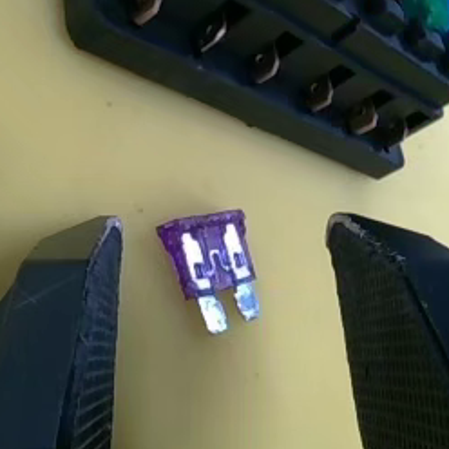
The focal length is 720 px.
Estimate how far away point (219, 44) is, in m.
0.143
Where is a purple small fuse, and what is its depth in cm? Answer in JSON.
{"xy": [207, 248], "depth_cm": 12.4}
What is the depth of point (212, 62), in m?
0.142
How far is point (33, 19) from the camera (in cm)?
12.3
